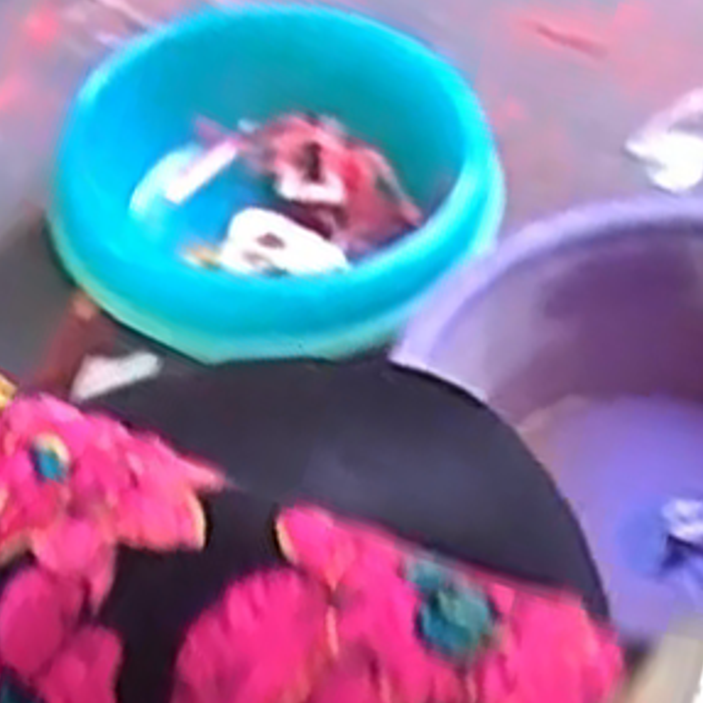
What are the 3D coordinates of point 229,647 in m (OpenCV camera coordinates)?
(-0.018, 0.043, 0.264)

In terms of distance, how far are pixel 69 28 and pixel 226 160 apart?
11.38 inches

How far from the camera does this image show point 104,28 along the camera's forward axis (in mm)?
1311

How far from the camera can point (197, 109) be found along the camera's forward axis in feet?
3.686

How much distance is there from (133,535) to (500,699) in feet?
0.220

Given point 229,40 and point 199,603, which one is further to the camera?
point 229,40

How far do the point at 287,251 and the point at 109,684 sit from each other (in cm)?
80.4

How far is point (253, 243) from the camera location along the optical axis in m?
1.073

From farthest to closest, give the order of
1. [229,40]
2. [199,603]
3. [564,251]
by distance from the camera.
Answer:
[229,40] → [564,251] → [199,603]

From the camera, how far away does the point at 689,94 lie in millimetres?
1151

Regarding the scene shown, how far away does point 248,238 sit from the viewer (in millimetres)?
1076

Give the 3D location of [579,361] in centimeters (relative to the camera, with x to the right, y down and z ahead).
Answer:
(12.4, 0.6, 101.3)

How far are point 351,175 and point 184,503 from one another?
80.6 cm

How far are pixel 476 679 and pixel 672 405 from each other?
758 millimetres

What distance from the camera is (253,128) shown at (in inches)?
43.75

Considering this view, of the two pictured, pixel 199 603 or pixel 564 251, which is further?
pixel 564 251

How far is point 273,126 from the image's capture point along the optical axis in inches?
43.50

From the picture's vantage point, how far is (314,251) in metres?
1.053

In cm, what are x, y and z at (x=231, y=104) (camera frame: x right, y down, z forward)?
(-7.3, -14.9, 111.9)

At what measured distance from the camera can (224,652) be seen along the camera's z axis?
0.264 m

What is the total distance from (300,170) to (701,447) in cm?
28.4

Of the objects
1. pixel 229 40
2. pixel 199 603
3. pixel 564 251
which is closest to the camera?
pixel 199 603
